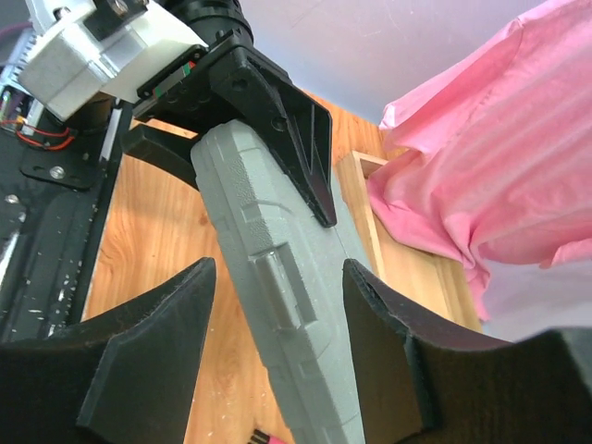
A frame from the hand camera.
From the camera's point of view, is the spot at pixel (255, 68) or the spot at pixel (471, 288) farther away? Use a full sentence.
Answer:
Seen from the camera, of the spot at pixel (471, 288) and the spot at pixel (255, 68) the further one is the spot at pixel (471, 288).
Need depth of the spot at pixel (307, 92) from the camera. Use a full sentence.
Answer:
The camera is separated from the spot at pixel (307, 92) by 780 mm.
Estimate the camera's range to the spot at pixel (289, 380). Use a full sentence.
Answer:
The camera sees the spot at pixel (289, 380) at a depth of 193 mm.
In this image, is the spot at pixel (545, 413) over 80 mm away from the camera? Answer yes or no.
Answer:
No.
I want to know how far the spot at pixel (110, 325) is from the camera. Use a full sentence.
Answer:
The spot at pixel (110, 325) lies at roughly 79 mm from the camera.
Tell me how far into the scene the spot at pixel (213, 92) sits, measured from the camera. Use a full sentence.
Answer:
From the viewpoint of this photo, the spot at pixel (213, 92) is 193 mm away.
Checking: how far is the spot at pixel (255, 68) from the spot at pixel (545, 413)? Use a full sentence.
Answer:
The 3D distance between the spot at pixel (255, 68) and the spot at pixel (545, 413) comes to 183 mm.
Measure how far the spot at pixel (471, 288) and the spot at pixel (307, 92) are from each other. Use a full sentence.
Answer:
The spot at pixel (471, 288) and the spot at pixel (307, 92) sit about 528 mm from each other.
